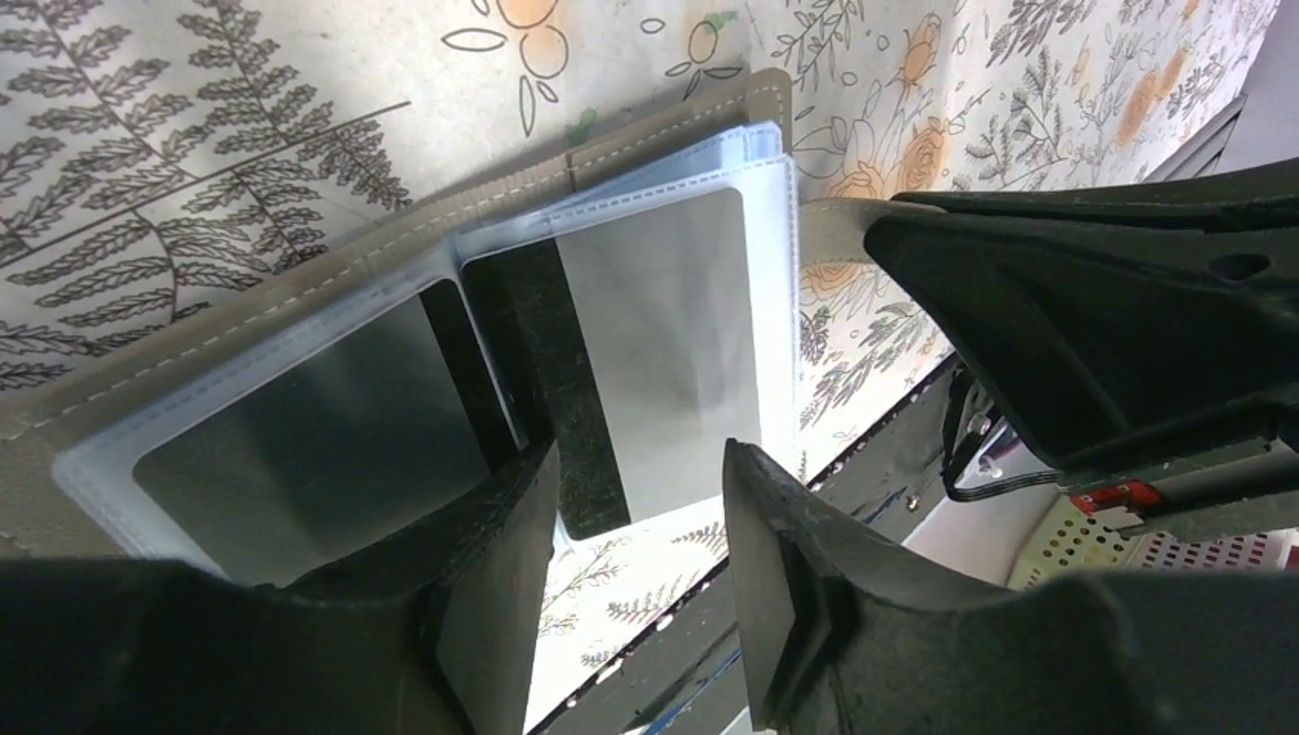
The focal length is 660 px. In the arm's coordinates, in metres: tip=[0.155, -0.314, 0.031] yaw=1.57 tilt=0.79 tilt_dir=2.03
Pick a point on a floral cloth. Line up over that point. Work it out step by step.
Floral cloth: at (232, 126)
Spot straight below the gripper: (620, 441)
Offset right in the image ≈ -0.057 m
Offset up in the image ≈ 0.076 m
Image right, in the arm's axes = (cos(yaw), sin(yaw)) = (cos(1.57), sin(1.57)) = (0.001, 1.000)
Image up, in the arm's axes = (-sin(yaw), cos(yaw)) = (-1.000, 0.001)
Move = offset right × image right + offset up × image up = -0.057 × (0.001, 1.000) + 0.076 × (-1.000, 0.001) = (-0.076, -0.057) m
Target = tip + move = (0.155, -0.314) + (-0.076, -0.057) = (0.079, -0.371) m
Length of the move = √((-0.076)² + (-0.057)²) = 0.095 m
Already lined up (within 0.02 m)? 0.095 ≥ 0.02, so no
